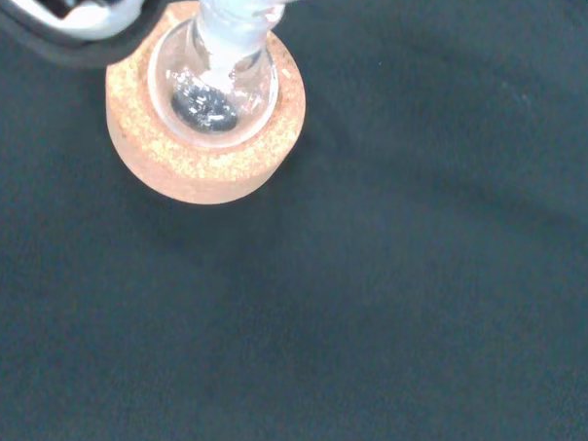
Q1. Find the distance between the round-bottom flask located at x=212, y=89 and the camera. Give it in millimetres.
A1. 223mm

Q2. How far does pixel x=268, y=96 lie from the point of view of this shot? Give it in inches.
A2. 9.4in

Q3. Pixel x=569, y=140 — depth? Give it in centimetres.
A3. 32.4cm

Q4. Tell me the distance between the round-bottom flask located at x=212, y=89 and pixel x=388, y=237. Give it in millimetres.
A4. 107mm

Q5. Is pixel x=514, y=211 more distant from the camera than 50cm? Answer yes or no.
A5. No

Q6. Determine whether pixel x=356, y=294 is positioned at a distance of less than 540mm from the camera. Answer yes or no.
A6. Yes

